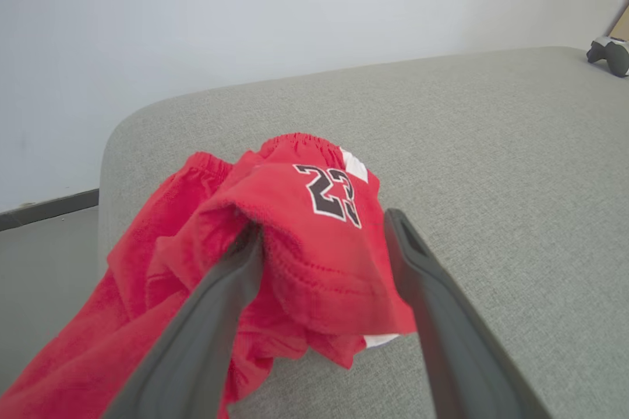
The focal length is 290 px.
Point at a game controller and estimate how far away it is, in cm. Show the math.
Location: (627, 56)
Opposite edges: (620, 77), (622, 39)
Span in pixels = sqrt((622 - 620)^2 + (77 - 39)^2) = 38 px
Actual span ≈ 6.2 cm
Distance from the camera = focal length * actual span / span in pixels = 290 * 6.2 / 38 = 47.3 cm
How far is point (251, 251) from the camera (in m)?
0.095
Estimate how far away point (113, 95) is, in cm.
54.3
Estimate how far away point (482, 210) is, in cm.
24.8
